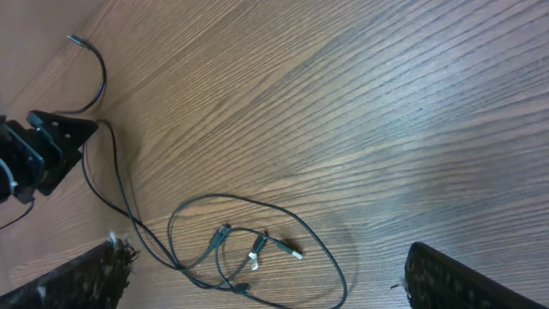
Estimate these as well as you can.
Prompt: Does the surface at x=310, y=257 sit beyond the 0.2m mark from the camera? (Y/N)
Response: Y

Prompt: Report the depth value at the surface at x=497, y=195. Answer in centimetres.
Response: approximately 23.4cm

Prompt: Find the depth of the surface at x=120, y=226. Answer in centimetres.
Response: approximately 49.2cm

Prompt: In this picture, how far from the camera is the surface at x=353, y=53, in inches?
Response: approximately 11.1in

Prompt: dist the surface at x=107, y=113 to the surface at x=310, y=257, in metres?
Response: approximately 0.417m

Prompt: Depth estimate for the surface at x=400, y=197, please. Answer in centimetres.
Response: approximately 27.1cm

